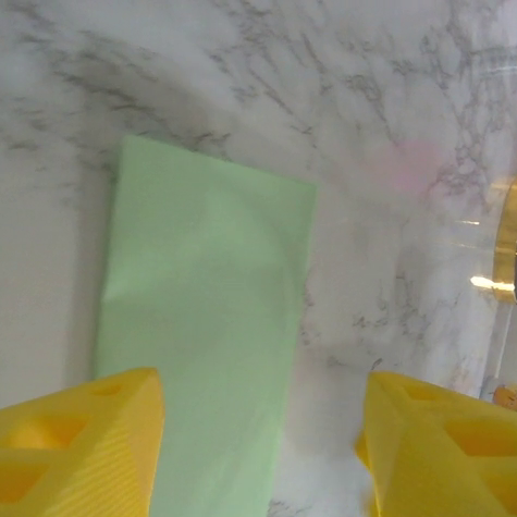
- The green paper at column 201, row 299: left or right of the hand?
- left
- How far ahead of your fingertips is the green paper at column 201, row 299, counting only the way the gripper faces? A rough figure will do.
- around 2 inches
